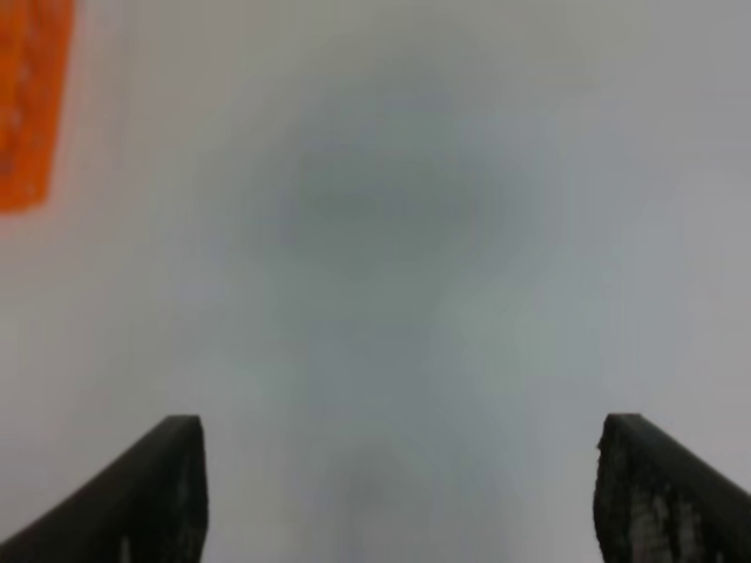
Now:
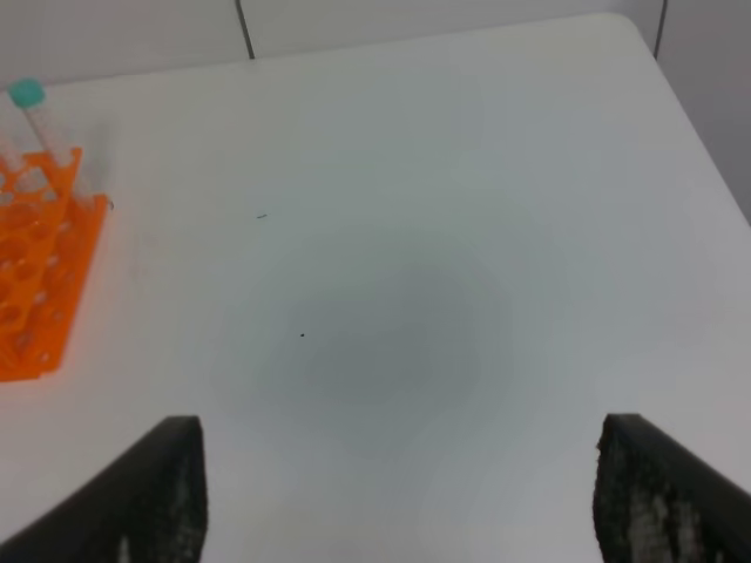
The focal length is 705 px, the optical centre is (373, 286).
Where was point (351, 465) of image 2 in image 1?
[364, 302]
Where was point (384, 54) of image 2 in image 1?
out of view
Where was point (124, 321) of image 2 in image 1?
[112, 145]
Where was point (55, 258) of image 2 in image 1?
[26, 68]
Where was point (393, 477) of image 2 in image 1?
[408, 316]
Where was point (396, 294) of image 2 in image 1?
[410, 115]
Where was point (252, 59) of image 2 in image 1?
out of view
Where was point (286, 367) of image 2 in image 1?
[292, 198]
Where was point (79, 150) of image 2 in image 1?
out of view
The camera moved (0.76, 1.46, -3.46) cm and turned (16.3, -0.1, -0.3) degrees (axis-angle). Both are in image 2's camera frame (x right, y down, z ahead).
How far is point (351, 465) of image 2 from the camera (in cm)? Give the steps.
Same point in image 1: (364, 302)
Lens distortion: small
With the camera's turn undone = (364, 302) rotated by (-16.3, 0.1, 0.3) degrees = (364, 510)
Disparity in y = 510 - 465 = 45 px
Pixels from centre = 510 - 286 = 224 px
Depth = (focal length * move down - pixels from centre * move ahead) / disparity = (705 * 1.46 - 224 * (-3.46)) / 45 = (1029.3 - (-775.04)) / 45 = 1804.34 / 45 = 40.1 cm
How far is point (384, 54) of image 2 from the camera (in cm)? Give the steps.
Same point in image 1: out of view, so can't triangulate
Estimated depth ~ 66.4 cm
